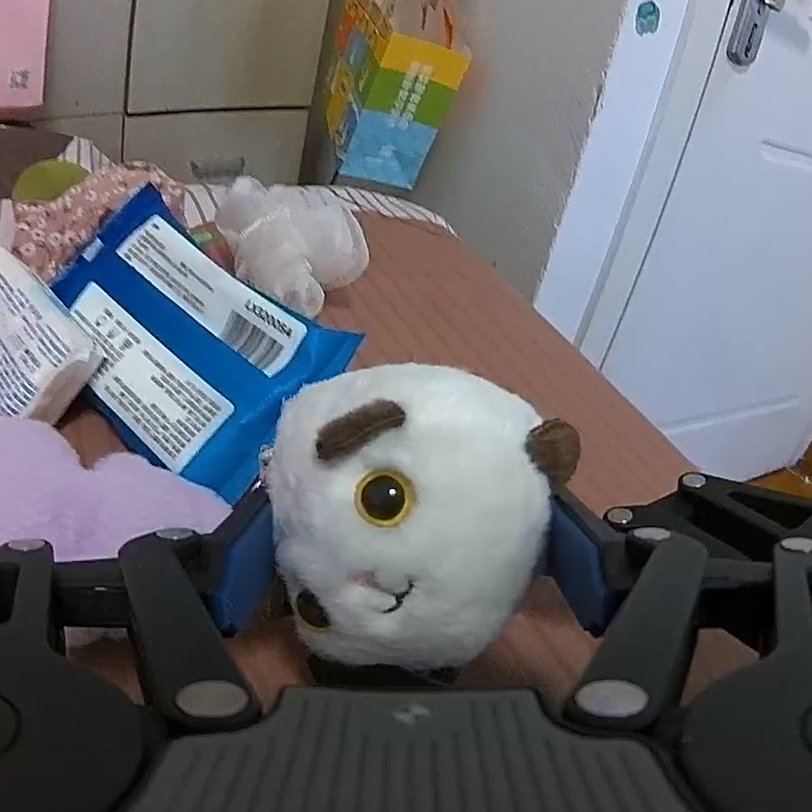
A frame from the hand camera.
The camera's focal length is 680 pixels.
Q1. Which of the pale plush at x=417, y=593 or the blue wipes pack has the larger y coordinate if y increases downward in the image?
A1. the pale plush

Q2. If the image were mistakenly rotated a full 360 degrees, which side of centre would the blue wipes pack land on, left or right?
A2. left

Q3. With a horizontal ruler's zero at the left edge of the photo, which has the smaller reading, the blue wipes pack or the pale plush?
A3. the blue wipes pack

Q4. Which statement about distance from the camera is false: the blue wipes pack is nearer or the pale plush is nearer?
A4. the blue wipes pack is nearer

